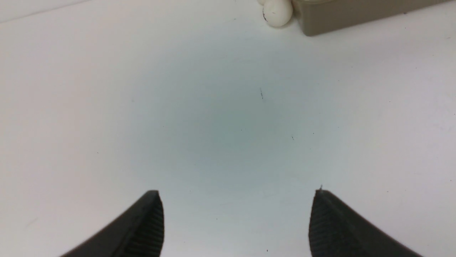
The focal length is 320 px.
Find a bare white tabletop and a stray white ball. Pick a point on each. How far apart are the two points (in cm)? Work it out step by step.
Bare white tabletop: pixel (221, 117), depth ≈ 38.5 cm
Stray white ball: pixel (278, 12), depth ≈ 41.4 cm
Offset in the image plane ≈ 15.4 cm
Depth offset = 41.4 − 38.5 = 2.9 cm
Total distance = √(offset in the image plane² + depth offset²) = √(15.4² + 2.9²) = 15.7 cm
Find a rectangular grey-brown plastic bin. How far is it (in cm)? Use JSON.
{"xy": [342, 18], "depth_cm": 39.5}
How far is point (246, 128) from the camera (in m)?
0.38
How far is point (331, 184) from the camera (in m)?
0.33
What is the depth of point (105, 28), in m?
0.48
